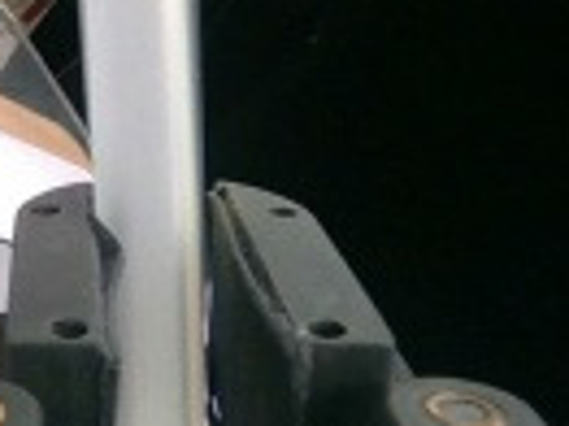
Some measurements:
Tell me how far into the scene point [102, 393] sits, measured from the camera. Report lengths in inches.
3.0 inches
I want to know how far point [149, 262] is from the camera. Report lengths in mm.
97 millimetres
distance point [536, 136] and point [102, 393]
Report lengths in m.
1.232 metres
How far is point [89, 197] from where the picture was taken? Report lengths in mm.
106 millimetres
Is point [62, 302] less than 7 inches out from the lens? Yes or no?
yes
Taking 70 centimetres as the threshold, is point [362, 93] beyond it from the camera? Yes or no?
yes
